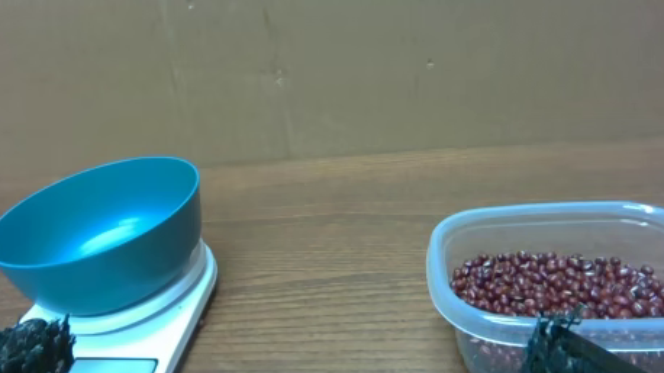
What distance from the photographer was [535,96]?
573 millimetres

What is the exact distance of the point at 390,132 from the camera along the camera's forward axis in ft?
2.026

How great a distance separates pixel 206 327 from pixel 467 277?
20.4 cm

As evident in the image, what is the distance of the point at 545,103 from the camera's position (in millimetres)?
575

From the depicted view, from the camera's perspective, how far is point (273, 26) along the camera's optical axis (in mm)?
576

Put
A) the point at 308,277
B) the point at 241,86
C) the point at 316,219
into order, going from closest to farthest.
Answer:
the point at 308,277 → the point at 316,219 → the point at 241,86

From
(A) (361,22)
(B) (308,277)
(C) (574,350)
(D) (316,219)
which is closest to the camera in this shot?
(C) (574,350)

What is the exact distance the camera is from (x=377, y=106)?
1.983 ft

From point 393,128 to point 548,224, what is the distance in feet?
1.013

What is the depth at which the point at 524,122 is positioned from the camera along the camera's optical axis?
0.589m

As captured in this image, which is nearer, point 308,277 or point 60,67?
point 308,277

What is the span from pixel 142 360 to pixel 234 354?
0.064 meters

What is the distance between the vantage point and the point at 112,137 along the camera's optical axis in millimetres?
677

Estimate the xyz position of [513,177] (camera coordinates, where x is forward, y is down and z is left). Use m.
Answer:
(0.525, -0.010, -0.197)

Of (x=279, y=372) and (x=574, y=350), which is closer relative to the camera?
(x=574, y=350)

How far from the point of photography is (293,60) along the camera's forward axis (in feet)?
1.940

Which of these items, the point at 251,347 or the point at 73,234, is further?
the point at 73,234

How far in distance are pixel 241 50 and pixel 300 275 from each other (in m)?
0.321

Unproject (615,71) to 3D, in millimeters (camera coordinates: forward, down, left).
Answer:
(549, -130, -320)

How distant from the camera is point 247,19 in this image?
576 millimetres

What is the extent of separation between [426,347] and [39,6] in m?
0.641

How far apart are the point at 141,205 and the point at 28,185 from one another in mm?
397

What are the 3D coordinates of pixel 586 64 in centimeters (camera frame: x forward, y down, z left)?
(54.9, -13.9, -28.9)
